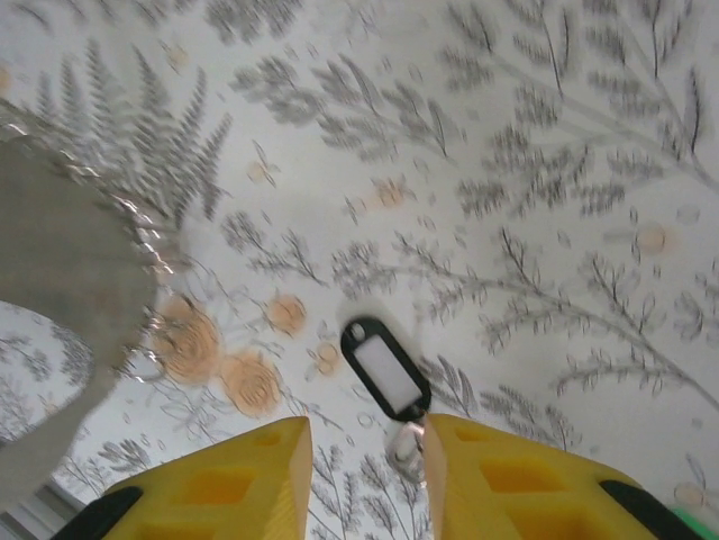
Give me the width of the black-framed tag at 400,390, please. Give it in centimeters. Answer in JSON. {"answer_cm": 2.2}
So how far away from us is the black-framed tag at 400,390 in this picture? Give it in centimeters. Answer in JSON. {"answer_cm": 17.9}
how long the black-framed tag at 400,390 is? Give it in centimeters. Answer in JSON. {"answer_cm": 4.8}
